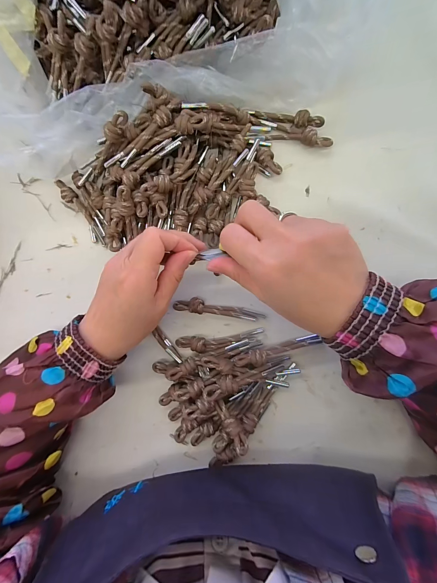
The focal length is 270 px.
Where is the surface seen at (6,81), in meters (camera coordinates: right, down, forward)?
(-0.227, -0.225, 0.290)

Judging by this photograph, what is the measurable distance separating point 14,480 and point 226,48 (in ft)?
1.423

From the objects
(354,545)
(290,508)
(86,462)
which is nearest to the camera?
(354,545)

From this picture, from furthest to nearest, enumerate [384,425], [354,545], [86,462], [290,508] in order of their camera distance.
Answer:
[86,462]
[384,425]
[290,508]
[354,545]

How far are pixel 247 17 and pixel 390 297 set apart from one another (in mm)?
293

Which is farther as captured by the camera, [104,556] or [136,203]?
[136,203]

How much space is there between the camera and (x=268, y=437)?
0.873ft

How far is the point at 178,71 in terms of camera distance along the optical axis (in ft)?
0.847

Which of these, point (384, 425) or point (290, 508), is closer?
point (290, 508)

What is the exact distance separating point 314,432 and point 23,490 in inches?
10.78

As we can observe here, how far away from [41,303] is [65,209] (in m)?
0.111

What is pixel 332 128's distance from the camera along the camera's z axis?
287 mm

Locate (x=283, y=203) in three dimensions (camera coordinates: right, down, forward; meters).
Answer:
(0.069, -0.094, 0.288)

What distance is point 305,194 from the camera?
28.7cm

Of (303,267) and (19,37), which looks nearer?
(303,267)

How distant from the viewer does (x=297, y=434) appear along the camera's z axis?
263 millimetres

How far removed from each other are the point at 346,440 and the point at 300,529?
4.19 inches

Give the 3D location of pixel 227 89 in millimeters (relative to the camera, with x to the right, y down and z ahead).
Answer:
(9, -198, 265)

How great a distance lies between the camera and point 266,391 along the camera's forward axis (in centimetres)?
26.2

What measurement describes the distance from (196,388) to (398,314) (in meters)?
0.173

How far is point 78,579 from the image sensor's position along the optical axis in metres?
0.174

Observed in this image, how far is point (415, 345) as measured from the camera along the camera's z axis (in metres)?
0.170

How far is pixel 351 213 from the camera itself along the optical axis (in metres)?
0.277
